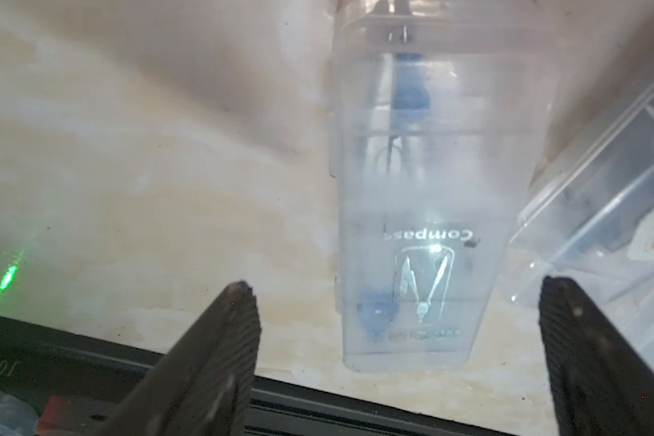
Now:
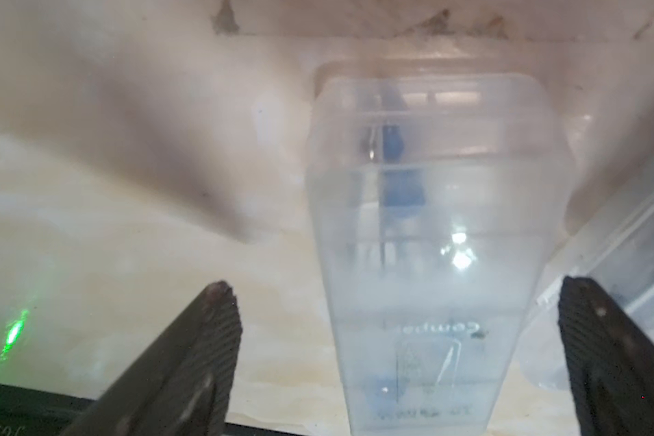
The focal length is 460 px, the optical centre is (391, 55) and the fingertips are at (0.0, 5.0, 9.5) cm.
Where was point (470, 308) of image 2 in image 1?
[465, 213]
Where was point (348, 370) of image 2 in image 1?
[349, 281]
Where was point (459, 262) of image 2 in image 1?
[457, 166]
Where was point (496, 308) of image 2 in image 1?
[488, 214]
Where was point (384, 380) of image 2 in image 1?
[380, 294]
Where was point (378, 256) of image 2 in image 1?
[385, 159]
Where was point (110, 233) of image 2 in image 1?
[132, 147]
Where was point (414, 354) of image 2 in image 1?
[411, 264]
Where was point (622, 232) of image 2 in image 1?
[598, 146]
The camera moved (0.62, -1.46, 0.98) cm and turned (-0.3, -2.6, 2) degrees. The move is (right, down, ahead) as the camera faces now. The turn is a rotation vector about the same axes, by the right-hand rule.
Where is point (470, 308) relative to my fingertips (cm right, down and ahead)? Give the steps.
Match in image 1: (465, 213)
Lens distortion: small
Without the rotation = (465, 213) rotated by (0.3, 2.6, -2) degrees = (492, 209)
Disparity in y = 209 - 308 = -99 px
Pixels from centre = 209 - 55 = 154 px
Depth = (focal length * move down - pixels from centre * move ahead) / disparity = (460 * (-1.46) - 154 * 0.98) / (-99) = (-671.6 - 150.92) / (-99) = -822.52 / (-99) = 8.3 cm
Right of the camera ≈ 1.4 cm
Down from the camera ≈ 4.3 cm
From the fingertips = (right, down, depth) - fingertips = (1.4, 4.3, 8.3) - (0.0, 5.0, 9.5) = (1.4, -0.7, -1.2) cm
Between the fingers? maybe
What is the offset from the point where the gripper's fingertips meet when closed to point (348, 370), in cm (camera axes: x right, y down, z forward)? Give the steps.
Match in image 1: (349, 281)
Lens distortion: small
Without the rotation = (349, 281) rotated by (0.3, 2.6, -2) degrees = (378, 278)
Disparity in y = 278 - 370 = -92 px
Pixels from centre = 278 - 55 = 223 px
Depth = (focal length * move down - pixels from centre * move ahead) / disparity = (460 * (-1.46) - 223 * 0.98) / (-92) = (-671.6 - 218.54) / (-92) = -890.14 / (-92) = 9.7 cm
Right of the camera ≈ -0.9 cm
Down from the camera ≈ 6.2 cm
From the fingertips = (right, down, depth) - fingertips = (-0.9, 6.2, 9.7) - (0.0, 5.0, 9.5) = (-0.9, 1.2, 0.2) cm
Between the fingers? maybe
